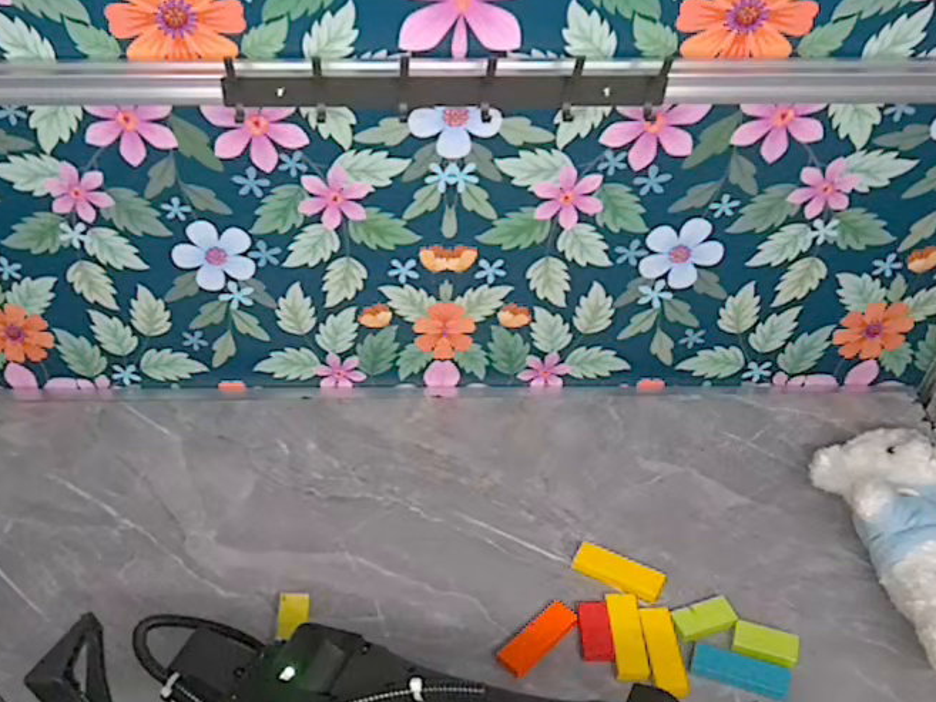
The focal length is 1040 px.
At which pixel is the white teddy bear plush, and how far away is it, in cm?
(932, 540), 98.5 cm
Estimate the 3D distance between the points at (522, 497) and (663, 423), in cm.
20.7
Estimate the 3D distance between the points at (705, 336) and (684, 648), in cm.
39.9
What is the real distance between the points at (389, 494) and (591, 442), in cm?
24.2
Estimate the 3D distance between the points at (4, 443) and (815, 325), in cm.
93.8
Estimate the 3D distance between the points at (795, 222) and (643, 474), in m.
0.306
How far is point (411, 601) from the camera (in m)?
1.046
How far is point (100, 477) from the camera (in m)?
1.151
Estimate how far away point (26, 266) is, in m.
1.124
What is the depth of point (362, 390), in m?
1.265
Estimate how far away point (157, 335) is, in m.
1.200
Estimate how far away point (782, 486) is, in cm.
114.6
